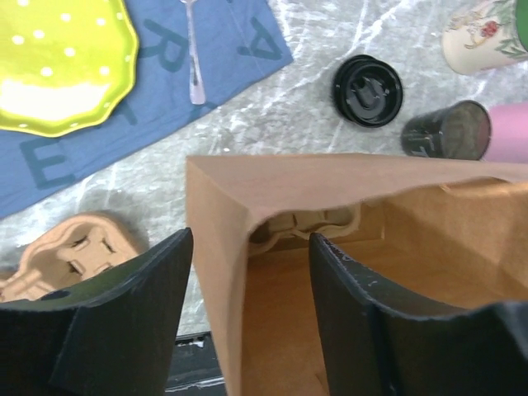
<question>Dragging the mouse pointer from the black lid @ (x=367, y=95) to the cup @ (x=455, y=132) in this image, which way would it move, left or right?</question>
<answer>right</answer>
<question>After turning the printed photo 360 degrees, which side of the black lid @ (x=367, y=95) is the cup @ (x=455, y=132) on, right or left?</question>
<answer>right</answer>
